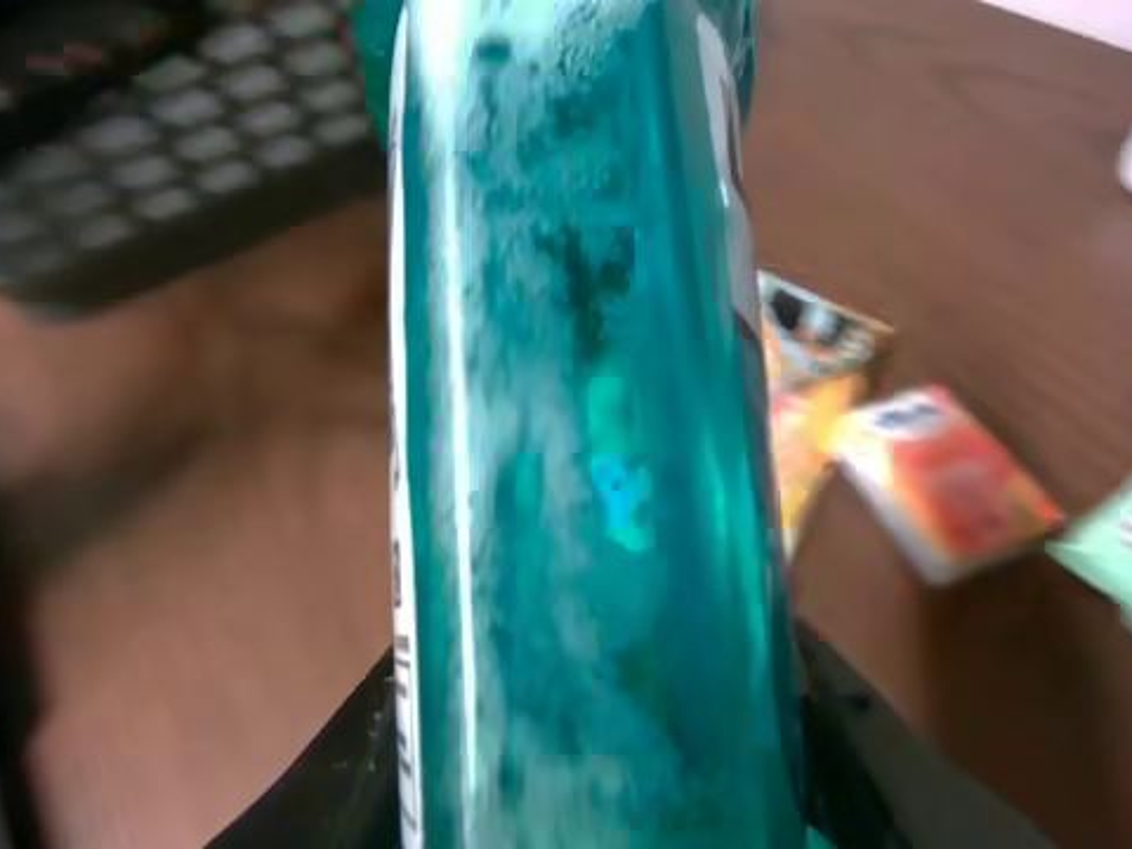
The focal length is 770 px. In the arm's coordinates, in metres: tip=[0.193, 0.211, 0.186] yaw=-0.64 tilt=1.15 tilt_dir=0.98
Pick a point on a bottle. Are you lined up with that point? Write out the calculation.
Bottle: pixel (581, 425)
Spot straight below the gripper: (583, 702)
Offset right in the image ≈ 0.004 m
Offset up in the image ≈ 0.007 m
Image right, in the arm's axes = (cos(yaw), sin(yaw)) = (cos(-0.64), sin(-0.64)) = (0.802, -0.597)
Image up, in the arm's axes = (-sin(yaw), cos(yaw)) = (0.597, 0.802)
Move = offset right × image right + offset up × image up = 0.004 × (0.802, -0.597) + 0.007 × (0.597, 0.802) = (0.007, 0.003) m
Target = tip + move = (0.193, 0.211) + (0.007, 0.003) = (0.200, 0.214) m
Distance to move = √(0.007² + 0.003²) = 0.008 m
Lined up (within 0.02 m)? 0.008 < 0.02, so yes
